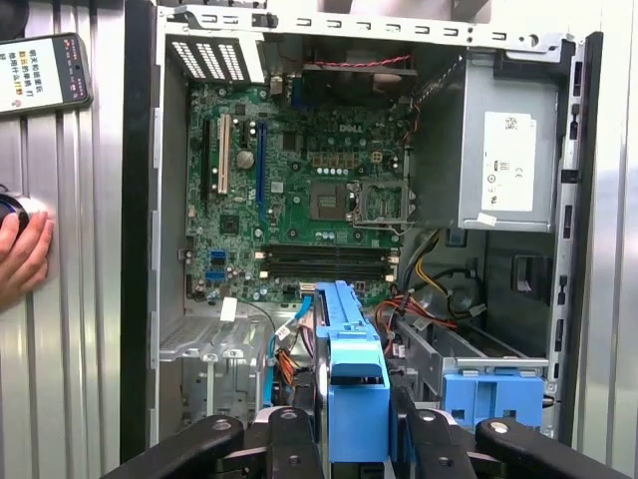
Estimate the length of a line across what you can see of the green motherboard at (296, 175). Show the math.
Real span ≈ 22.1 cm
Endpoints: (293, 300), (299, 105)
Span in pixels = √((299 - 293)² + (300 - 105)²) = 195 px
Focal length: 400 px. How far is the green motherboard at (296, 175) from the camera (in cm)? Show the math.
Distance = focal length × real span / span in pixels = 400 × 22.1 / 195 = 45.3 cm
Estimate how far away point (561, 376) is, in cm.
32.0
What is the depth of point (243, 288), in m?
0.45
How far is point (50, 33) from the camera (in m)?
0.44
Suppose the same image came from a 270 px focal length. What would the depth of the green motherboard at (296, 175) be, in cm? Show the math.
Distance = focal length × real span / span in pixels = 270 × 22.1 / 195 = 30.6 cm
